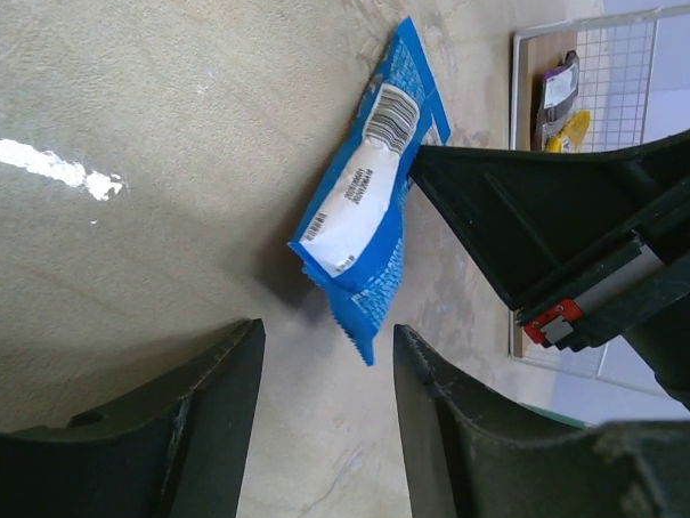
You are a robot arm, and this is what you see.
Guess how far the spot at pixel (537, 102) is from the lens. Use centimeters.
35 centimeters
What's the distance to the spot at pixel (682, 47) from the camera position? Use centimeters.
68 centimeters
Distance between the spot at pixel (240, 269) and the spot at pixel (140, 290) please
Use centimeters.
3 centimeters
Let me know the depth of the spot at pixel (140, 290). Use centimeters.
12 centimeters
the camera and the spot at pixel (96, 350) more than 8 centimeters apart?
yes
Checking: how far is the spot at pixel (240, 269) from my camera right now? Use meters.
0.14 meters
